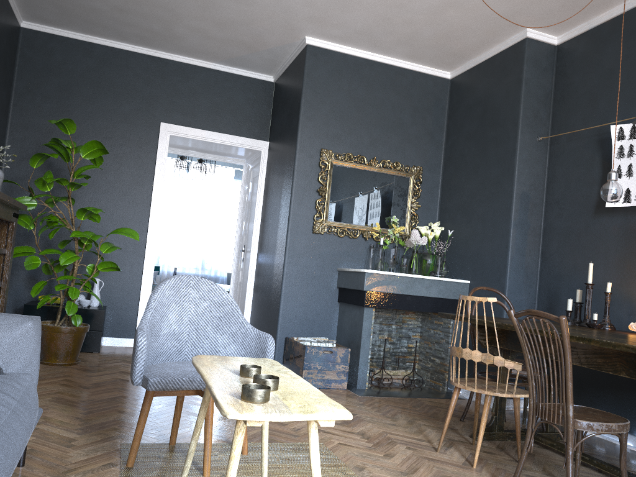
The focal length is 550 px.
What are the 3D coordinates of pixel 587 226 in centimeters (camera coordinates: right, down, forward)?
(195, -15, 399)

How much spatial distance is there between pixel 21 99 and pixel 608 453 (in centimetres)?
558

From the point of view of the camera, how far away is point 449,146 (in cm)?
532

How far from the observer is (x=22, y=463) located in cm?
218

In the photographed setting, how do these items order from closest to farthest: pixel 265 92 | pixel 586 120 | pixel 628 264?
pixel 628 264 → pixel 586 120 → pixel 265 92

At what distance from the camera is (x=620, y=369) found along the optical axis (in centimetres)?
244

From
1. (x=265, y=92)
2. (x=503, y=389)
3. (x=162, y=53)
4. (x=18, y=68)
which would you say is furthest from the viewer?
(x=265, y=92)

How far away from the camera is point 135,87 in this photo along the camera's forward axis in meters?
5.55

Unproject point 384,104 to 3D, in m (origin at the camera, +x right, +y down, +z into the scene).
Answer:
(0.63, -1.35, 5.20)

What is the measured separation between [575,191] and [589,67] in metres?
0.94

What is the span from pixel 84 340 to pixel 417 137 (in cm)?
347

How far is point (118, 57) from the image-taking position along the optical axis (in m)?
5.51

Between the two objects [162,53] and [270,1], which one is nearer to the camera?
[270,1]

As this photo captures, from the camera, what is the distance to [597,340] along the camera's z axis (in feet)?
7.45

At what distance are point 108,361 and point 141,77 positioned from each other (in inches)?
112

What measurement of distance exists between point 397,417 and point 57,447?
6.80 feet

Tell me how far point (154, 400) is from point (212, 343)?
1047 millimetres

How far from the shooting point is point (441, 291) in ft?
15.3

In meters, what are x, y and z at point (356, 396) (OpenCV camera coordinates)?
(0.29, 1.13, 4.17)

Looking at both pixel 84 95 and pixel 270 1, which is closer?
pixel 270 1

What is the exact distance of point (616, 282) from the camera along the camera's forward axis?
3.70 meters

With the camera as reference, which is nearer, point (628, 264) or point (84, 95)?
point (628, 264)

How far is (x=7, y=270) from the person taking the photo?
3855 millimetres
